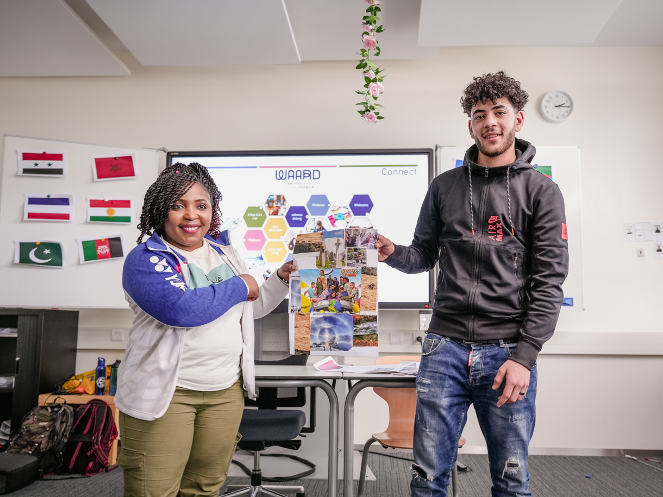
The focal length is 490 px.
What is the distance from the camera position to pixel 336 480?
1914 mm

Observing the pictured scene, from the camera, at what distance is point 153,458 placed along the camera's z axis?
4.37ft

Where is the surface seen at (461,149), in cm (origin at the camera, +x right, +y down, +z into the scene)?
(93, -71, 347)

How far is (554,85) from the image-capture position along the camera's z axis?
3.62 m

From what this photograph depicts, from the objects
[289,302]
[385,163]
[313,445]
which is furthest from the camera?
[385,163]

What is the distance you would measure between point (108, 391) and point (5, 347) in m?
0.99

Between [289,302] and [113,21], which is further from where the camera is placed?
[113,21]

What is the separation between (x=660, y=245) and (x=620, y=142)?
2.65ft

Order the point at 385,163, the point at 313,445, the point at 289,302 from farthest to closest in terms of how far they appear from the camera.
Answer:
the point at 385,163 > the point at 313,445 > the point at 289,302

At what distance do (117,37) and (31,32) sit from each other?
0.52 m

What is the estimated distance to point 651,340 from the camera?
3328 millimetres

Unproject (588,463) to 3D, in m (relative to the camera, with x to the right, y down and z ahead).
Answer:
(1.71, 1.43, 3.16)

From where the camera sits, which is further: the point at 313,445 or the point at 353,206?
the point at 353,206

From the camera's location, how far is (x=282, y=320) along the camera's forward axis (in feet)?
9.05

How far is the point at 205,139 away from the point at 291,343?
2.41 m

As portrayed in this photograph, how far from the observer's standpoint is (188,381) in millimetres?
1400

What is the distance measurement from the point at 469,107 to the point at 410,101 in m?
2.21

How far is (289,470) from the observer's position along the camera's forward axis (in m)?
3.00

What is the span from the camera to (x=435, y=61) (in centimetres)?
372

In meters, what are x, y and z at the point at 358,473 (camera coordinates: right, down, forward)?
(0.16, 1.35, 2.95)

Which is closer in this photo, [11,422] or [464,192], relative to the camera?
[464,192]

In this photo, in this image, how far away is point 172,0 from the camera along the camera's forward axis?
9.34ft

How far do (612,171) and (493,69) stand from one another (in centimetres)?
117
